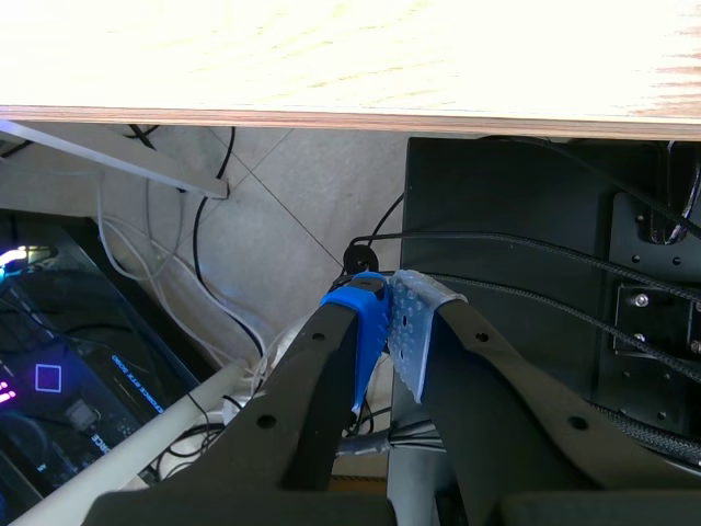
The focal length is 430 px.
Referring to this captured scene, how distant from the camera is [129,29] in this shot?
0.403 ft

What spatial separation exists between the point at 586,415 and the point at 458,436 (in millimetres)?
34

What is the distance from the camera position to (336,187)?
849mm

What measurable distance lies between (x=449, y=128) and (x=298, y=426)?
97 mm

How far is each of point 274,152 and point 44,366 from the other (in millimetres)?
541

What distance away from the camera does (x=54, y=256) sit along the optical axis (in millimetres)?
799

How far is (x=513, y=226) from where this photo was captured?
346 mm

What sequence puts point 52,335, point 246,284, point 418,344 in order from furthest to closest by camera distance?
point 246,284
point 52,335
point 418,344

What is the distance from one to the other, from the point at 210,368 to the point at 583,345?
2.368ft

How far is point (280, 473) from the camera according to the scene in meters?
0.056

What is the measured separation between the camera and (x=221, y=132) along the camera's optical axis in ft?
2.823

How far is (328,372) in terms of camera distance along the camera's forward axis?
8.2 centimetres

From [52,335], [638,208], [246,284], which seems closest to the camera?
[638,208]

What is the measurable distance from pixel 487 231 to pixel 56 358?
0.693 metres

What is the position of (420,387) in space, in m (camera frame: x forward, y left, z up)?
(0.111, -0.017, -0.030)

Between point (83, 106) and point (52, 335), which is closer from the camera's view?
point (83, 106)

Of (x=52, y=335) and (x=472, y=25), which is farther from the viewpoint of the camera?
(x=52, y=335)

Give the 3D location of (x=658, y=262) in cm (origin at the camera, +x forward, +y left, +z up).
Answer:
(33.0, -23.6, 0.8)

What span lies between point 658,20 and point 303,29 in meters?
0.095

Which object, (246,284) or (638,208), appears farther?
(246,284)

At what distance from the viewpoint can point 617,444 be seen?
6.0 cm

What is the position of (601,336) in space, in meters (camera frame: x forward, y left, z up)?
(0.338, -0.196, -0.051)

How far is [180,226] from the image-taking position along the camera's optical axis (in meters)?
0.881
